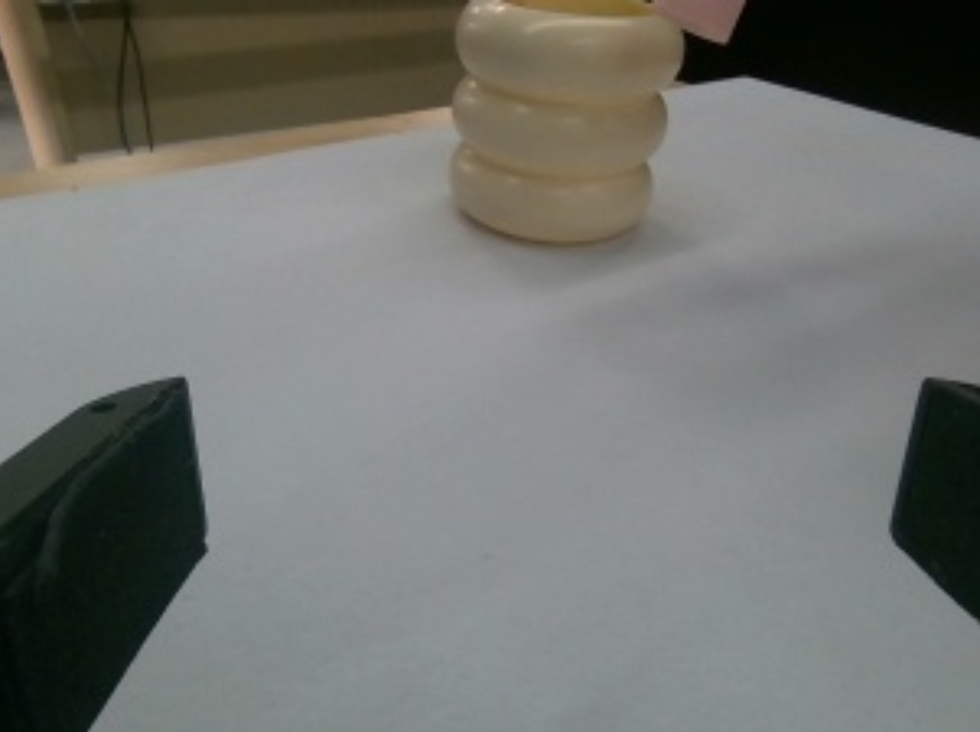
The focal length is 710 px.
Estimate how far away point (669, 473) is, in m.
0.21
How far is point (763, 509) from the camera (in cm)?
20.4
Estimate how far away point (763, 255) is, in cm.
34.8
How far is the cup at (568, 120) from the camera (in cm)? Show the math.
True span: about 9.7 cm
Edges: (453, 115), (664, 125)
Span in the image = sqrt((664 - 453)^2 + (125 - 115)^2) = 211 px
Distance from the camera = focal length * true span / span in the image = 710 * 9.7 / 211 = 32.6 cm
